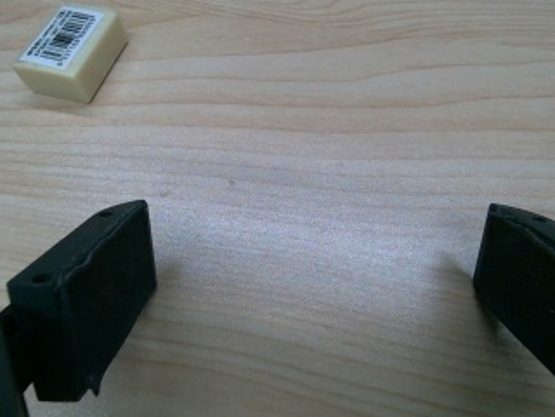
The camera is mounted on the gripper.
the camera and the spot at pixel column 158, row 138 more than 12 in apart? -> No
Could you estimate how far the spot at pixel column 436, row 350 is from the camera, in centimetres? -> I'd estimate 9.2 cm.
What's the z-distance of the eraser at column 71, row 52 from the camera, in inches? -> I'd say 4.7 in.
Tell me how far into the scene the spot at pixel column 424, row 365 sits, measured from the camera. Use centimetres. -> It's roughly 9.1 cm from the lens.
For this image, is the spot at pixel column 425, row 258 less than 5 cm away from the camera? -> No
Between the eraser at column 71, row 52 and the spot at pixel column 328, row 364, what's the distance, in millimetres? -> Close to 121 mm.
